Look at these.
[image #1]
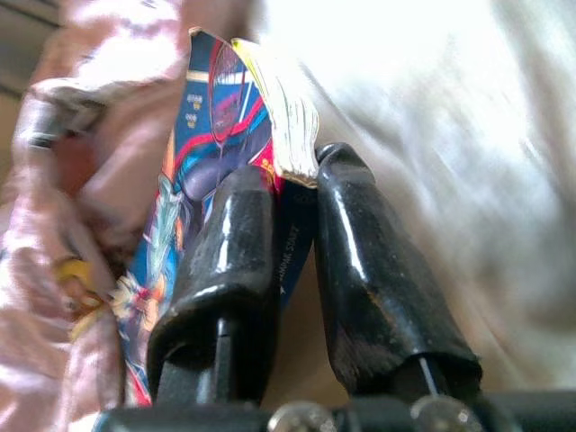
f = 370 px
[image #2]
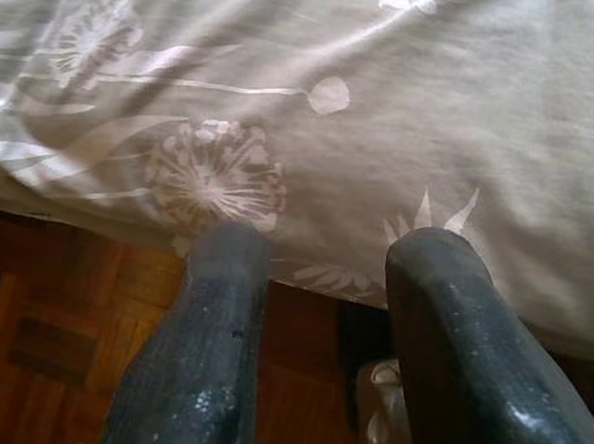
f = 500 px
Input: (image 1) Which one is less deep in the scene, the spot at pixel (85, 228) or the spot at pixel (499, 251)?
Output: spot at pixel (499, 251)
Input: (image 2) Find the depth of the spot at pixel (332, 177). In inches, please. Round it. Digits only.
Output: 10
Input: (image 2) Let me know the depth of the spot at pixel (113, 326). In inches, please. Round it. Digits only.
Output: 30
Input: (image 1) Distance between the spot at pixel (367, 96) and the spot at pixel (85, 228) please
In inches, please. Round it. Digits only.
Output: 9
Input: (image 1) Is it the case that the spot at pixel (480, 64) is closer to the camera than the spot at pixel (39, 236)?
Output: Yes.
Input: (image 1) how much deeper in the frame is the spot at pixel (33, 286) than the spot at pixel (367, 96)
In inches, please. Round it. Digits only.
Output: 5
